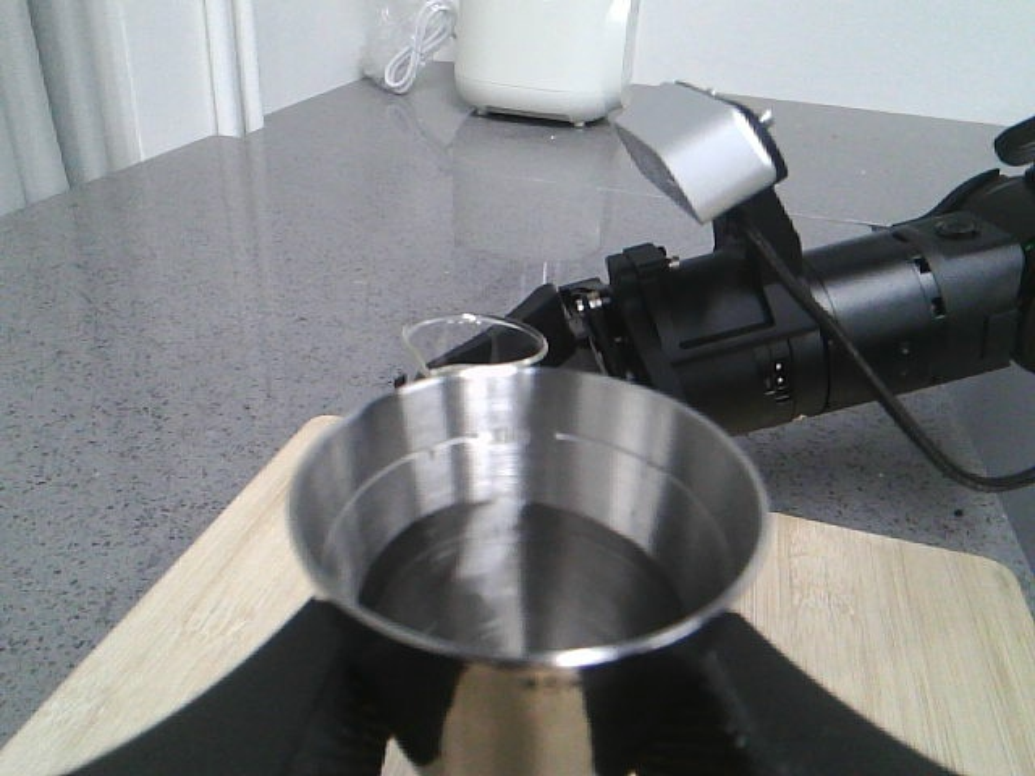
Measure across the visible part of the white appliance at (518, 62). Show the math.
Real size ~ 20.7 cm
Edges: (455, 62), (631, 62)
Size in pixels = 631 - 455 = 176 px
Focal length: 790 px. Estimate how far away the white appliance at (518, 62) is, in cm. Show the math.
Depth = focal length * real size / size in pixels = 790 * 20.7 / 176 = 92.9 cm
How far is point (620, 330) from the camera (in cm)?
26.5
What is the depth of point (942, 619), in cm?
26.7
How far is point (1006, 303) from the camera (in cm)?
25.6
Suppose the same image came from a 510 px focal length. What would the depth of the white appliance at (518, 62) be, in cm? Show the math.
Depth = focal length * real size / size in pixels = 510 * 20.7 / 176 = 60.0 cm
